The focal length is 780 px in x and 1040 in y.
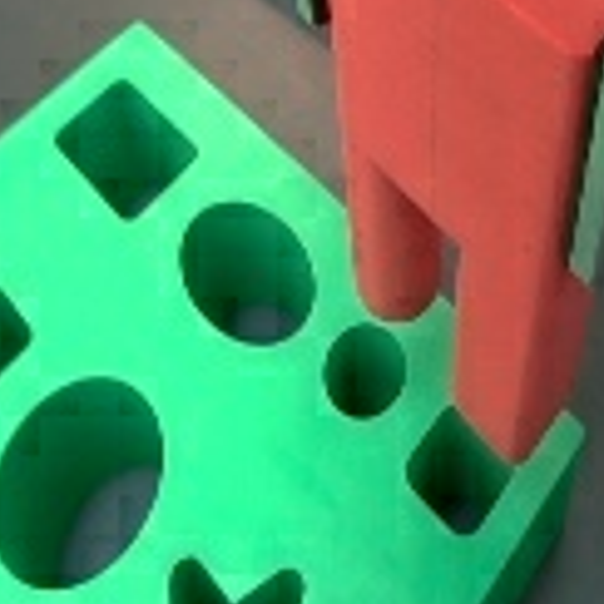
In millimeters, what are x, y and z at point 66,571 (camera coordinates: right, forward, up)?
(-80, 286, -70)

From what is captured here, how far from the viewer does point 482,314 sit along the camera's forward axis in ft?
0.500

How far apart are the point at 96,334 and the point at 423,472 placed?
0.115m

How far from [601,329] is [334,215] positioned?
0.371 ft

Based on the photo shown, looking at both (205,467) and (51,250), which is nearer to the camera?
(205,467)

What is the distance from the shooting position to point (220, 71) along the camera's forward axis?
392 mm

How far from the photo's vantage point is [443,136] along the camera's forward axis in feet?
0.443

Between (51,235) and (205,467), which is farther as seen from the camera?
(51,235)

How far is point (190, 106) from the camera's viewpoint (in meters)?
0.314

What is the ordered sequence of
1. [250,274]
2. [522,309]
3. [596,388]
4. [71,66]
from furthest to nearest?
[71,66]
[250,274]
[596,388]
[522,309]

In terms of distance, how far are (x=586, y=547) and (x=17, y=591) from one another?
0.593 feet

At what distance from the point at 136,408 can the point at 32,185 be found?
8.4cm

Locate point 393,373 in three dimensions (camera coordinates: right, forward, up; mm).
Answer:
(32, 263, -18)

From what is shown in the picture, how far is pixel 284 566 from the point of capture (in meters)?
0.226

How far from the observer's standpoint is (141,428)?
27.8 centimetres

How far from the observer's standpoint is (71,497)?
11.43 inches

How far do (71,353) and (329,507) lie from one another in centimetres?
9.8

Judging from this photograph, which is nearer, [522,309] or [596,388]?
[522,309]

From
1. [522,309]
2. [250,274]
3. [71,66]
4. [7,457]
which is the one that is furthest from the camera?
[71,66]

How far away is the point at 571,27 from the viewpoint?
0.103 meters

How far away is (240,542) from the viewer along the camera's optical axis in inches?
9.10

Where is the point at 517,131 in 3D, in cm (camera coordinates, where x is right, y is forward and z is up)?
(3.4, 11.7, 2.0)

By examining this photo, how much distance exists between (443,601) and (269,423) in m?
0.068
